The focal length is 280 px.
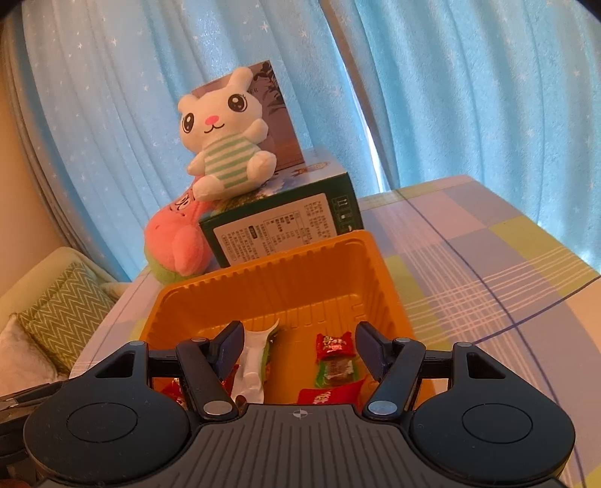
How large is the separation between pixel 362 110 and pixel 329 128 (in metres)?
0.078

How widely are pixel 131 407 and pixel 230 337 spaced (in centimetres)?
6.1

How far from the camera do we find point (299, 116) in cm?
54.3

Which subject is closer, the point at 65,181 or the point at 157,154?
the point at 157,154

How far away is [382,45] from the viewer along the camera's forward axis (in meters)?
0.464

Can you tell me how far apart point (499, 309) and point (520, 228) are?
172 millimetres

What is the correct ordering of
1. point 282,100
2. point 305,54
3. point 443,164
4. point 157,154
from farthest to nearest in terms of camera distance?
point 157,154 → point 443,164 → point 305,54 → point 282,100

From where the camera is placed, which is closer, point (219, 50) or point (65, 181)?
point (219, 50)

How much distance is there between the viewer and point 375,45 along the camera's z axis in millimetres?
459

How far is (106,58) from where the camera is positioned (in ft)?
1.747

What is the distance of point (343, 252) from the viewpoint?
29.7cm

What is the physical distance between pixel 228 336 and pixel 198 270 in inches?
12.95

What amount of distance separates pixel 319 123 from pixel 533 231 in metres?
0.446

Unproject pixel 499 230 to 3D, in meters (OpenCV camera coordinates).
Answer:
(0.287, -0.041, 0.327)

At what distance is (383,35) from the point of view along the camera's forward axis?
45.0 centimetres

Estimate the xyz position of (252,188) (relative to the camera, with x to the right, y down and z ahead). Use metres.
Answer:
(-0.061, -0.094, 0.359)

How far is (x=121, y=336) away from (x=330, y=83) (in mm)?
607

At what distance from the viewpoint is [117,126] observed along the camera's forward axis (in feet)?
2.305

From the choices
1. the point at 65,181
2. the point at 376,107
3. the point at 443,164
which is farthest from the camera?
the point at 65,181

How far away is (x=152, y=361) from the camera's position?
3.20 inches

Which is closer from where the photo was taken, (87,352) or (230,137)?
(230,137)

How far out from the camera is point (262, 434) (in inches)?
1.92

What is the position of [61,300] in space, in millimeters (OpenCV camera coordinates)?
(-923, 160, 794)
